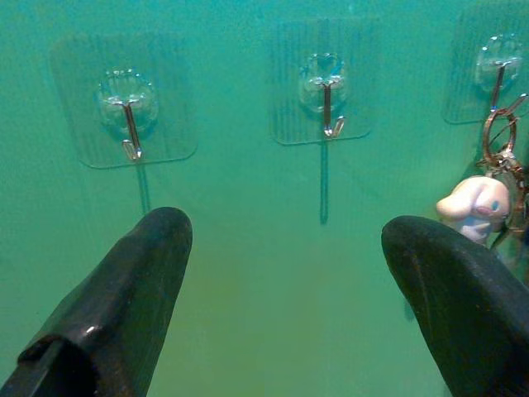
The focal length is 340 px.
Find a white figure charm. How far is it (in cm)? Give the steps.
Position in the image: (474, 210)
Edge pixels: (453, 190), (503, 222)
Size in pixels = √((503 − 453)² + (222 − 190)²) = 59 px
Real size ≈ 3.3 cm
Depth = focal length × real size / size in pixels = 340 × 3.3 / 59 = 19.0 cm
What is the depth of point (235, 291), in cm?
19.1
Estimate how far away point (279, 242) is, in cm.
18.4
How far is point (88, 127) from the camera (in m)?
0.142
